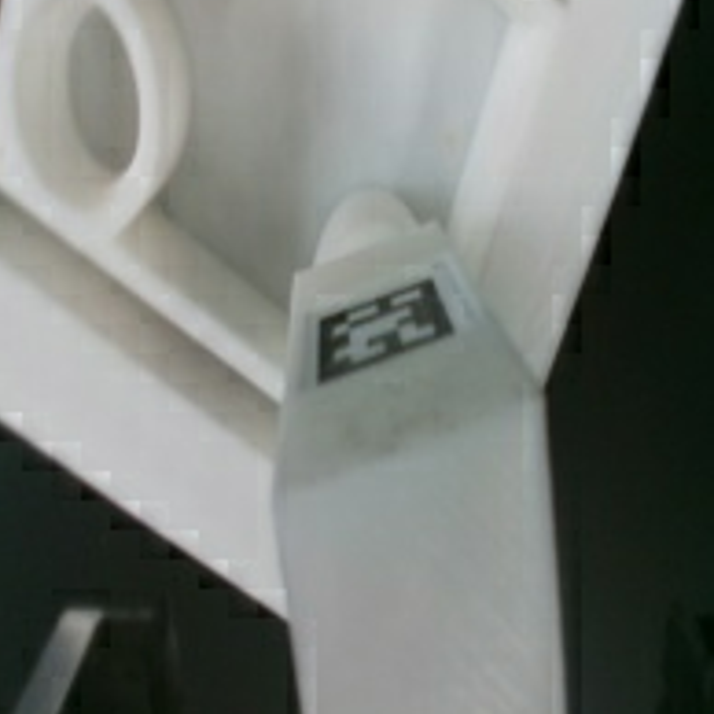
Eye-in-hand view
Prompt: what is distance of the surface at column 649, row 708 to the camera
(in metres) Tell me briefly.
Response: 0.184 metres, roughly.

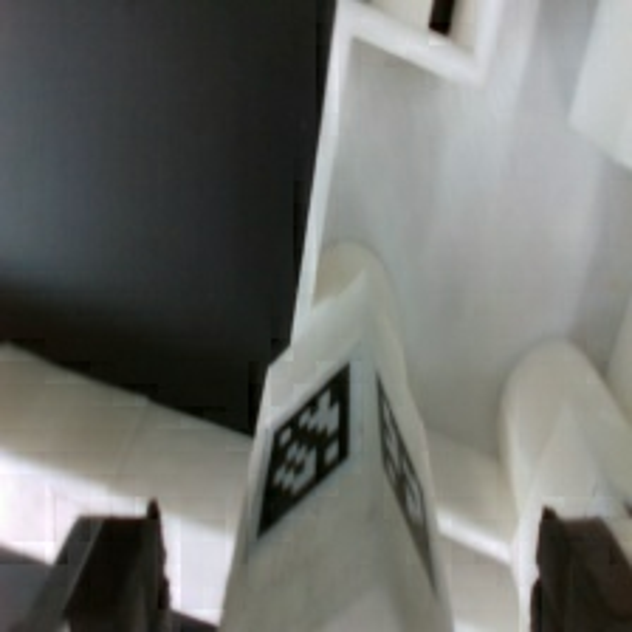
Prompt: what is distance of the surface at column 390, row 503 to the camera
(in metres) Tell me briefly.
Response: 0.072 metres, roughly.

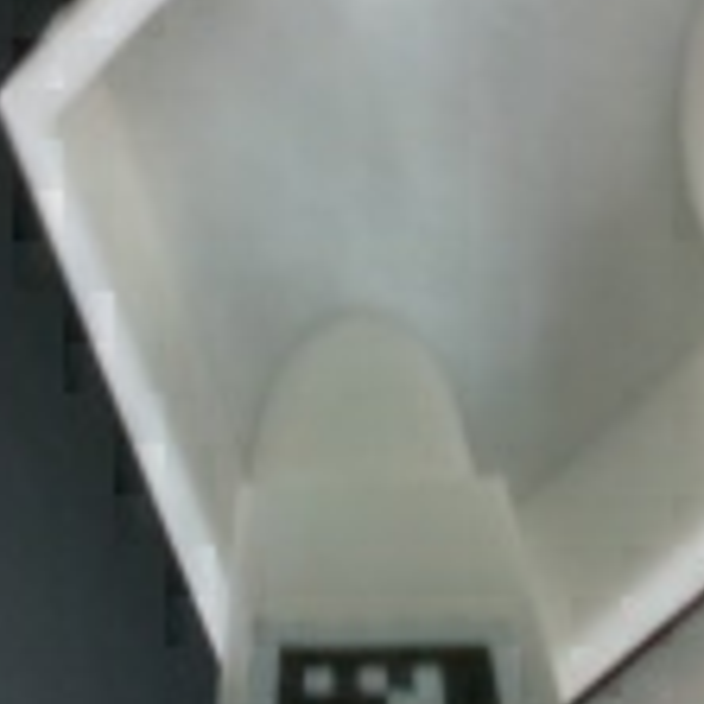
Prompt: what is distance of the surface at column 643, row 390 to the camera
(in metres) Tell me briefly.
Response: 0.147 metres, roughly.

